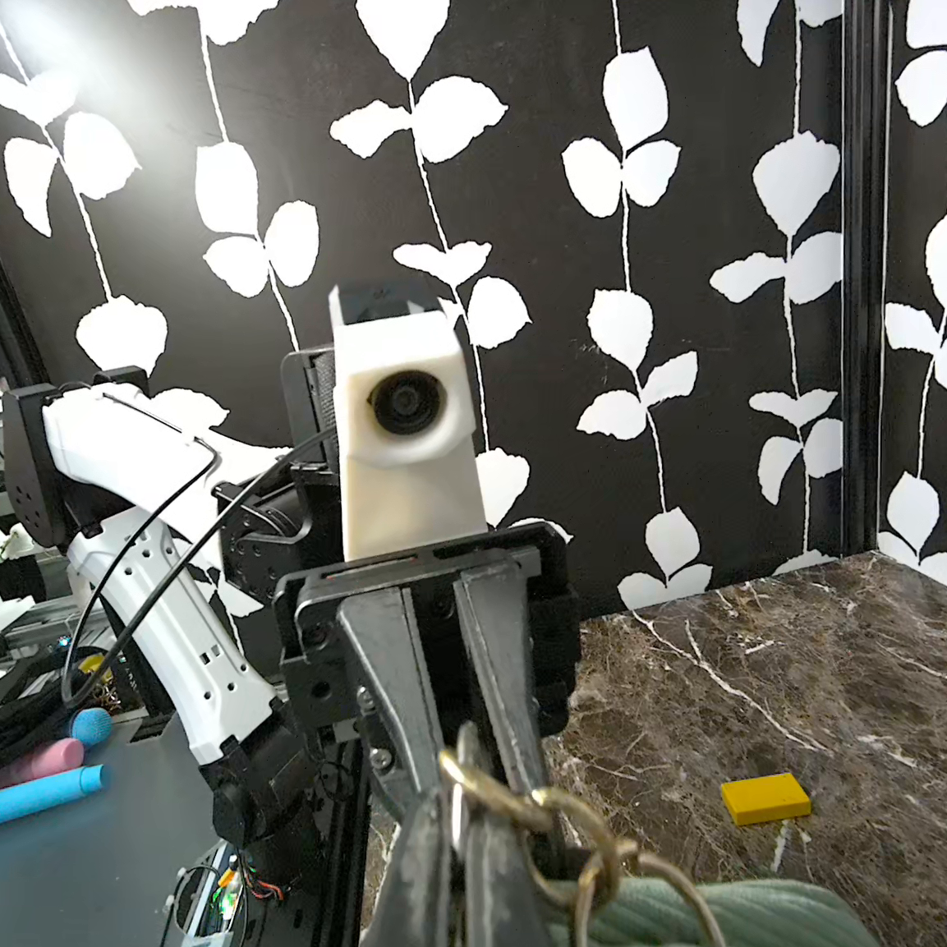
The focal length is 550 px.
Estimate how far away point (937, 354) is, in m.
0.617
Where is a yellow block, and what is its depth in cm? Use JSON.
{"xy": [768, 797], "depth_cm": 45.0}
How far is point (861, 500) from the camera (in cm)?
75.3
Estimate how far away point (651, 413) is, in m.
0.728
